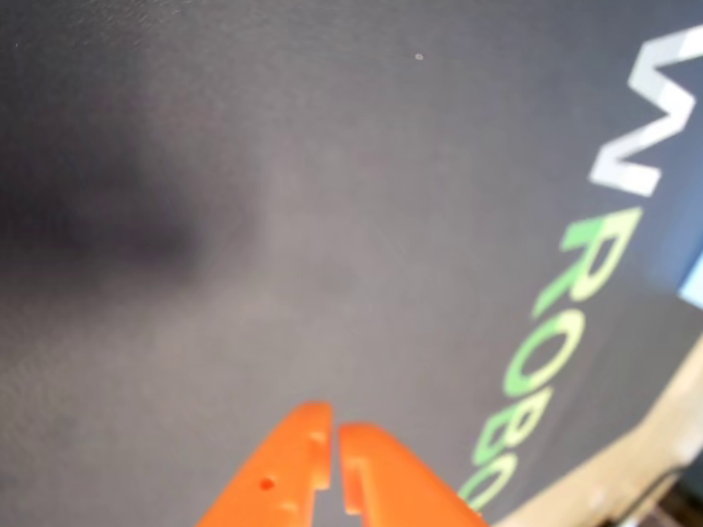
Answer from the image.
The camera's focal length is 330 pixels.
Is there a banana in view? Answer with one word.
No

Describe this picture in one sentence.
Two orange gripper fingertips point over a dark grey surface printed with white and green letters, with a shadow on the left and a pale tan strip at the lower right.

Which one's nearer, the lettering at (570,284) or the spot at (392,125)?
spot at (392,125)

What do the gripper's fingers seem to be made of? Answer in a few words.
Probably plastic

